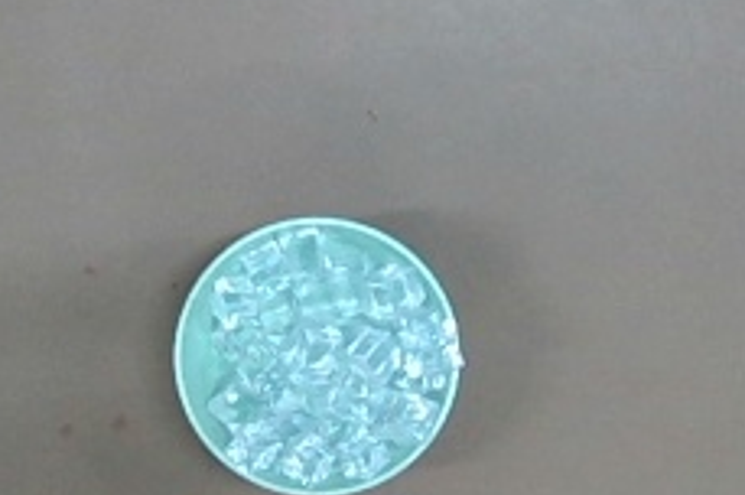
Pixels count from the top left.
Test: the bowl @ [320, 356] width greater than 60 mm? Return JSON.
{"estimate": true}
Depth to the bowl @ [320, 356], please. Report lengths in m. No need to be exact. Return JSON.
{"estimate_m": 0.61}
